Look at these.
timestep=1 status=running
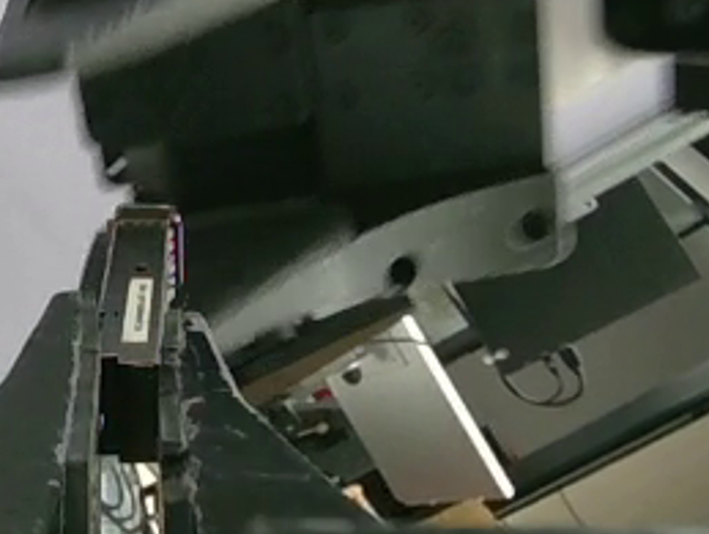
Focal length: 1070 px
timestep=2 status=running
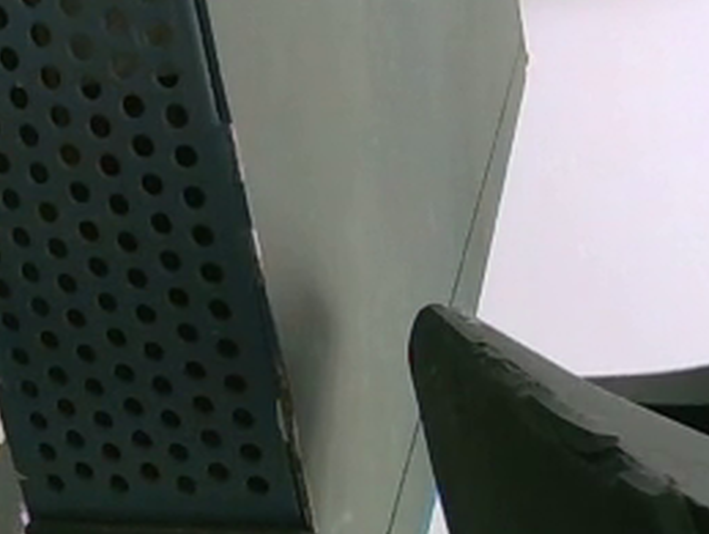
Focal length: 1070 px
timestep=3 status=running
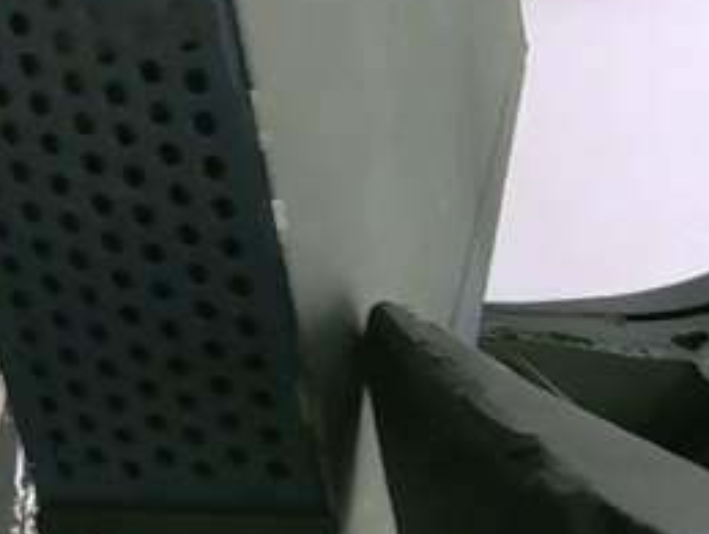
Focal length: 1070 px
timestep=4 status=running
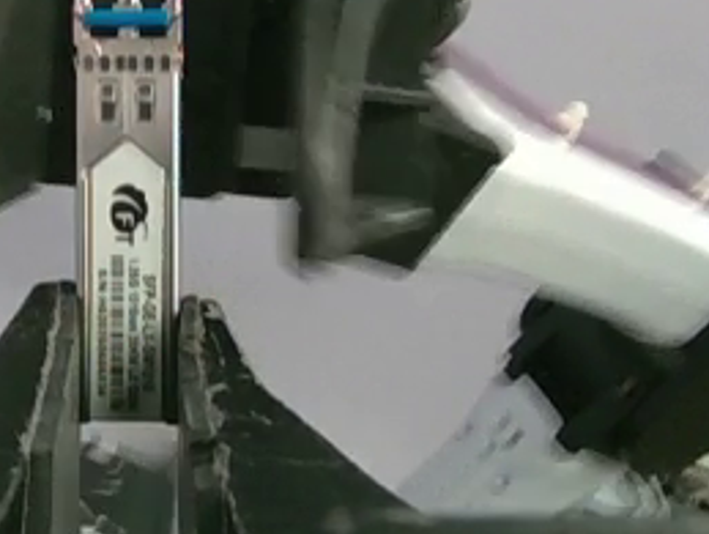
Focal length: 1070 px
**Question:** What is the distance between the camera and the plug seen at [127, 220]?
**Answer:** Roughly 13.5 centimetres.

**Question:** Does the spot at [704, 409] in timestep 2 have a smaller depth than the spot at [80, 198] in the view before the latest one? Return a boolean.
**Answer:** False

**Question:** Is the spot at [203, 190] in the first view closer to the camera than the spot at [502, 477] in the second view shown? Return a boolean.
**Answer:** False

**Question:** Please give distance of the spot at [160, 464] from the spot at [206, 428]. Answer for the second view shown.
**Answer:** Roughly 0.9 centimetres.

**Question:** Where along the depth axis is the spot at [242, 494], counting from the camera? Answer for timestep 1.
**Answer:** Roughly 8.3 centimetres.

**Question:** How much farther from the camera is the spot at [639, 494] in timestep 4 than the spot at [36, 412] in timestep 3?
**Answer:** 41.9 centimetres.

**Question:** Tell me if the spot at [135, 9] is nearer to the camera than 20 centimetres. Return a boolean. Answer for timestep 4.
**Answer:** True

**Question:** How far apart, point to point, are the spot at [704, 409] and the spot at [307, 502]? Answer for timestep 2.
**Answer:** Roughly 21.5 centimetres.

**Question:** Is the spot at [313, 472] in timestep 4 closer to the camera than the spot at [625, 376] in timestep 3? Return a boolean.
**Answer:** True

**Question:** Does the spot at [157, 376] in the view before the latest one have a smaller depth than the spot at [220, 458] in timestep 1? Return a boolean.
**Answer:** False

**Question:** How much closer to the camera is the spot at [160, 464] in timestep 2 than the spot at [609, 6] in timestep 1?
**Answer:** 10.5 centimetres.

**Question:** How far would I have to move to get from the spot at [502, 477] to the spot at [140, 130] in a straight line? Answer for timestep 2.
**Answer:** Roughly 5.5 centimetres.

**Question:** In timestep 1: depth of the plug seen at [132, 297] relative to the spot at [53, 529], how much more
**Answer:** Roughly 6.2 centimetres.

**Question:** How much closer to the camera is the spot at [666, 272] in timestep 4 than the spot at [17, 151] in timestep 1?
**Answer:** 35.9 centimetres.

